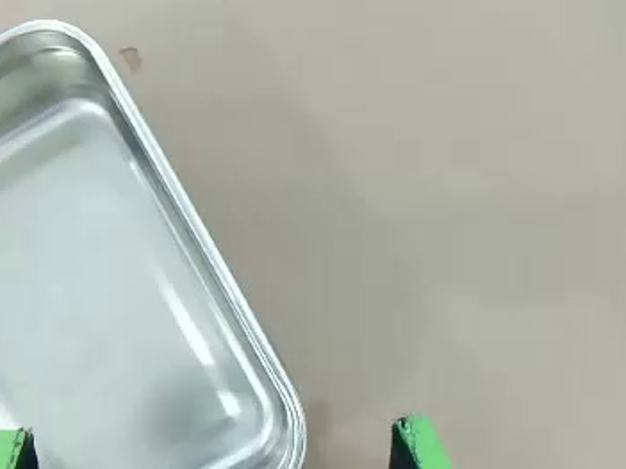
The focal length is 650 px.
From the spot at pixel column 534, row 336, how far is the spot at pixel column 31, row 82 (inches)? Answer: about 8.9 inches
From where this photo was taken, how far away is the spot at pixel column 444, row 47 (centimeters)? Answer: about 26.8 centimeters
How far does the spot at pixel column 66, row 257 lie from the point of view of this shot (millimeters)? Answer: about 247 millimeters
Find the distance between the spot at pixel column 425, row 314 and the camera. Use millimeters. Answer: about 251 millimeters
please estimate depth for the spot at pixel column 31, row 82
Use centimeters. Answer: about 23.4 centimeters
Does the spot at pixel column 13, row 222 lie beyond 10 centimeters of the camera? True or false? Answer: true
